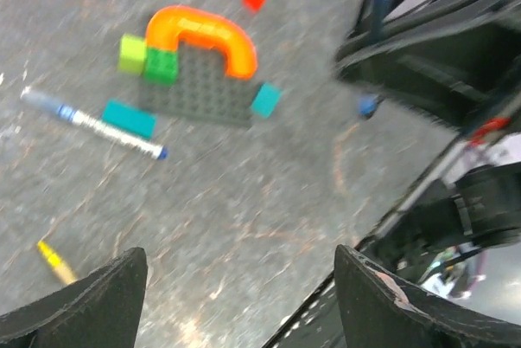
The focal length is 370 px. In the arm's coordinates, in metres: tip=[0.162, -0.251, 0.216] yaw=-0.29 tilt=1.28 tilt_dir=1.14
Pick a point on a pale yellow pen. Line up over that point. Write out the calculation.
Pale yellow pen: pixel (61, 268)
Where the gripper would land: (145, 309)
Gap right in the image: about -0.072 m
Gap up in the image: about 0.029 m
Image right, in the arm's axes = (cos(yaw), sin(yaw)) = (cos(-0.29), sin(-0.29)) = (0.958, -0.286)
Image up, in the arm's axes = (-sin(yaw), cos(yaw)) = (0.286, 0.958)
Move = gap right * image right + gap up * image up = -0.072 * (0.958, -0.286) + 0.029 * (0.286, 0.958) = (-0.061, 0.048) m
New position = tip + move = (0.162, -0.251) + (-0.061, 0.048) = (0.101, -0.203) m
Distance to move = sqrt((-0.061)^2 + 0.048^2) = 0.078 m
Already lined up (within 0.02 m)? 0.078 >= 0.02, so no
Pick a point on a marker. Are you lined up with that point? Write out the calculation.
Marker: pixel (35, 99)
Where the gripper would land: (145, 309)
Gap right in the image: about -0.118 m
Gap up in the image: about 0.187 m
Image right, in the arm's axes = (cos(yaw), sin(yaw)) = (cos(-0.29), sin(-0.29)) = (0.958, -0.286)
Image up, in the arm's axes = (-sin(yaw), cos(yaw)) = (0.286, 0.958)
Move = gap right * image right + gap up * image up = -0.118 * (0.958, -0.286) + 0.187 * (0.286, 0.958) = (-0.060, 0.213) m
New position = tip + move = (0.162, -0.251) + (-0.060, 0.213) = (0.102, -0.038) m
Distance to move = sqrt((-0.060)^2 + 0.213^2) = 0.221 m
Lined up (within 0.02 m)? 0.221 >= 0.02, so no
